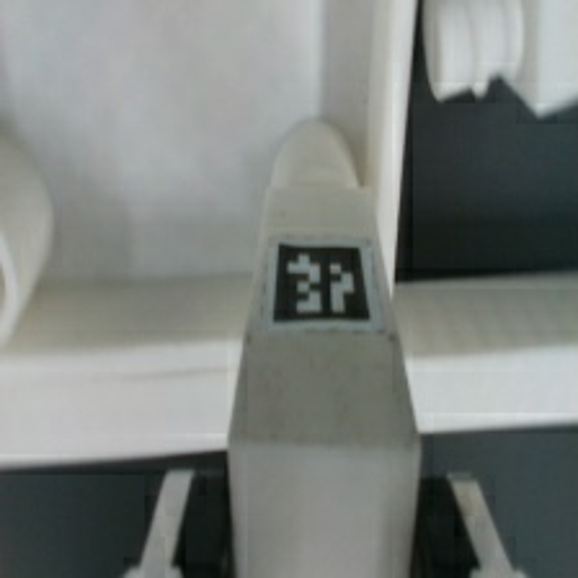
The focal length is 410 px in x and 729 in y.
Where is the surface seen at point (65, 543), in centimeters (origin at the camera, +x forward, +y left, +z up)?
(22.0, 12.3, -7.8)

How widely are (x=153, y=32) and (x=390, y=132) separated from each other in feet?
0.28

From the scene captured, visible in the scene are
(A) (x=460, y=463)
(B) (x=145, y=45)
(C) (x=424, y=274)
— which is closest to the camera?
(B) (x=145, y=45)

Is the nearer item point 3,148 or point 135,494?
point 3,148

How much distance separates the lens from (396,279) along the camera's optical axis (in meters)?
0.17

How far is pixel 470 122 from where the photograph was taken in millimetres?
152

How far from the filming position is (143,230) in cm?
16.3

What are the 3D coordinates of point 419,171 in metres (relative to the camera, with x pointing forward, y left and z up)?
(0.158, -0.049, 0.025)

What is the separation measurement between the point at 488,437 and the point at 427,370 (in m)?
0.06

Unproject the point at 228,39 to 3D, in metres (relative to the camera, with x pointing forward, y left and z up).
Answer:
(0.141, 0.022, 0.048)

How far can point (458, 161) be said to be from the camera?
6.17 inches

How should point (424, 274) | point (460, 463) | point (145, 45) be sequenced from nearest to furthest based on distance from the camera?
point (145, 45) < point (424, 274) < point (460, 463)

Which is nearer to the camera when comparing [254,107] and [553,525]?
[254,107]

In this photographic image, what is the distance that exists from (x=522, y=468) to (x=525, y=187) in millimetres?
88

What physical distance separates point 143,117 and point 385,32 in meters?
0.09

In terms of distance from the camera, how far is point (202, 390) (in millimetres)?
152

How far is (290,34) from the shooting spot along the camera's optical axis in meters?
0.14

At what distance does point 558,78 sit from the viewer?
4.80 inches

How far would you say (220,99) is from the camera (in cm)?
14.7

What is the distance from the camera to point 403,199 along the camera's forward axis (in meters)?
0.16

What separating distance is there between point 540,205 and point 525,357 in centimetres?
3.4

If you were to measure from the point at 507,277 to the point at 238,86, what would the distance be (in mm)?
120

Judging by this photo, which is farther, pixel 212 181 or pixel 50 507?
pixel 50 507
